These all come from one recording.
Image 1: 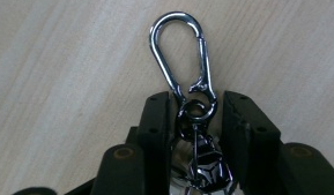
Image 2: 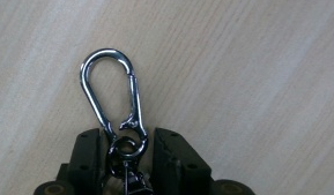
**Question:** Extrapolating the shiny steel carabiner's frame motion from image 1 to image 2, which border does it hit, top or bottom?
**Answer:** bottom

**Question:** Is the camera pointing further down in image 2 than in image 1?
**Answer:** no

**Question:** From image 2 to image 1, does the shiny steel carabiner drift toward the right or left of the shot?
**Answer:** right

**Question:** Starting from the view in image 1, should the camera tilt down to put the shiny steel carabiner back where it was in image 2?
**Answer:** no

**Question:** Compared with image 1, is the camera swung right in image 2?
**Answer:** yes

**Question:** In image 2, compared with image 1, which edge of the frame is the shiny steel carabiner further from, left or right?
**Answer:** right

